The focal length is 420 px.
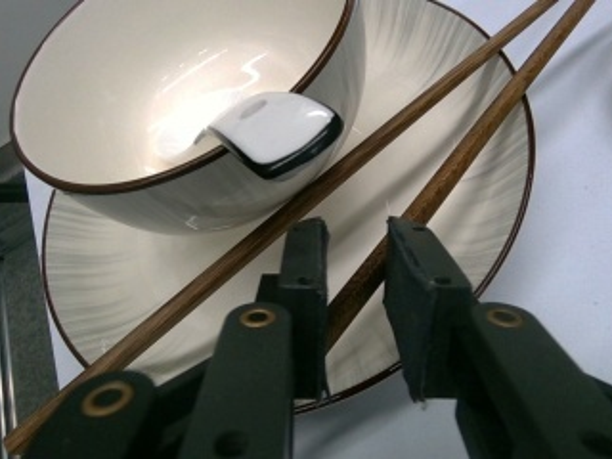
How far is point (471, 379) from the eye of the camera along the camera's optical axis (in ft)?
0.22

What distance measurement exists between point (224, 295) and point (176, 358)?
0.03 m

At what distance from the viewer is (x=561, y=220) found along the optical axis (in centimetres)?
13.8

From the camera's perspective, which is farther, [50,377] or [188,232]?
[50,377]

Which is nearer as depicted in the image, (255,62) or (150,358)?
(150,358)

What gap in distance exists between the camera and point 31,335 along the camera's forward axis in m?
1.04

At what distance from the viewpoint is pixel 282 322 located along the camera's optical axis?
0.07 meters

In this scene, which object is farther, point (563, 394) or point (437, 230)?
point (437, 230)

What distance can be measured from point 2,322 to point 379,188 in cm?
125.1

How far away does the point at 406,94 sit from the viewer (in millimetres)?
170

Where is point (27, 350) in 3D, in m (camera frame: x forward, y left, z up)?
(1.021, 0.683, -0.298)

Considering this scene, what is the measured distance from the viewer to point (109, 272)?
0.17 meters

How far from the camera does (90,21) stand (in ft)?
0.51

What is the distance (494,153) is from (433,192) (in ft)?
0.14

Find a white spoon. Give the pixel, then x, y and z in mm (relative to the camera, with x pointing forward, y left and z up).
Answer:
(276, 134), at (73, 5, 17)

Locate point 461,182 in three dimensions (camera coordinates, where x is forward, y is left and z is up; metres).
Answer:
(0.144, -0.054, 0.016)

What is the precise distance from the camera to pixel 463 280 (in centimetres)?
7.1

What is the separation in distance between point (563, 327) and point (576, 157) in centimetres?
6.3
